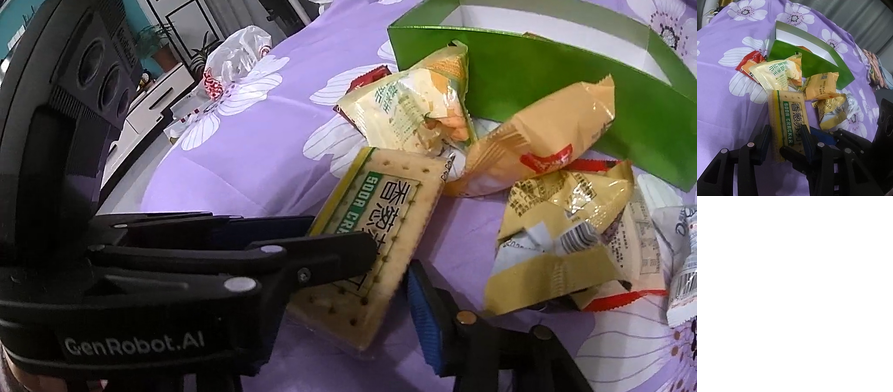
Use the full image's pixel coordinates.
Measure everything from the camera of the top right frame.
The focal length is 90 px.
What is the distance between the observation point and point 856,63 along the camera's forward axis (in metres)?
0.542

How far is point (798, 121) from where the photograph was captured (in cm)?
12.6

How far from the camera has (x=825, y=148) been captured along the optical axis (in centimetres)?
7.0

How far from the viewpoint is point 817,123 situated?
17.2 centimetres

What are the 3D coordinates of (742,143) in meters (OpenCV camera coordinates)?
(-0.065, 0.056, 0.092)

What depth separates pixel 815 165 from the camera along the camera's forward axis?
0.211ft

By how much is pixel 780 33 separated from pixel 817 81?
9.81 inches

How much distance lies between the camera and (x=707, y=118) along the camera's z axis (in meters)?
0.079

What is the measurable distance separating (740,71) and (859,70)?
740 mm

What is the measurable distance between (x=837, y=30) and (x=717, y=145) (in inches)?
28.74

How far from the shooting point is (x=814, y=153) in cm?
6.9

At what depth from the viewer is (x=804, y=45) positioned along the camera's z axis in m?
0.336

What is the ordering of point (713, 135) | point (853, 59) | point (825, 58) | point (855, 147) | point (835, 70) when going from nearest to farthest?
1. point (713, 135)
2. point (855, 147)
3. point (835, 70)
4. point (825, 58)
5. point (853, 59)

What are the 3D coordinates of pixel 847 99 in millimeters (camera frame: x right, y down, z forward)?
(147, 3, 228)

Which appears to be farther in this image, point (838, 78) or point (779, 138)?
point (838, 78)

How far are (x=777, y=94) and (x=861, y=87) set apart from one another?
2.287 ft

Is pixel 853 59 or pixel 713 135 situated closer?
pixel 713 135
